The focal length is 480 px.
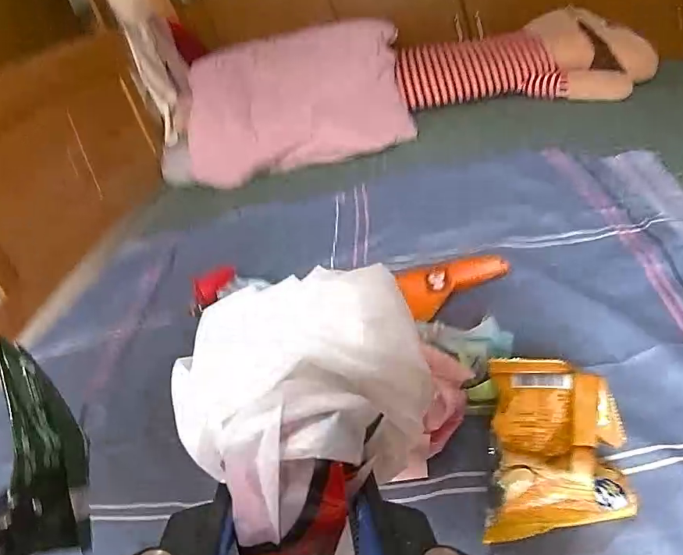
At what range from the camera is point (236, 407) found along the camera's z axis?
0.11 meters

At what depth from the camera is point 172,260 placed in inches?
31.25

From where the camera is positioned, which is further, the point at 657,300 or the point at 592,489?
the point at 657,300

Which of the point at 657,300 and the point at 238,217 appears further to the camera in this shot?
the point at 238,217

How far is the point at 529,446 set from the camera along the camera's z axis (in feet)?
0.89

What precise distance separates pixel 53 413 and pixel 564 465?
290mm

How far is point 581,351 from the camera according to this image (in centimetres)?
39.0

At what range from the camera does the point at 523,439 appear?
275 millimetres

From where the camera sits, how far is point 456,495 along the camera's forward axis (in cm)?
31.5

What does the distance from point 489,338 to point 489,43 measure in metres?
0.98

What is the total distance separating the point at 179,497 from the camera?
1.231 feet

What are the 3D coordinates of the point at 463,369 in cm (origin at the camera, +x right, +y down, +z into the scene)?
(9.5, 6.9, 36.0)

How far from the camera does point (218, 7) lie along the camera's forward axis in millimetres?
1361

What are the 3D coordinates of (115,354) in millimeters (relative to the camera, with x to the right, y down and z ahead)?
(-308, 99, 598)

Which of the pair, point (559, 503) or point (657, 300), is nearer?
point (559, 503)

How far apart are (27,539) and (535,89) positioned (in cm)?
119.8

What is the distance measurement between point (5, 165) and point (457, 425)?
0.85m
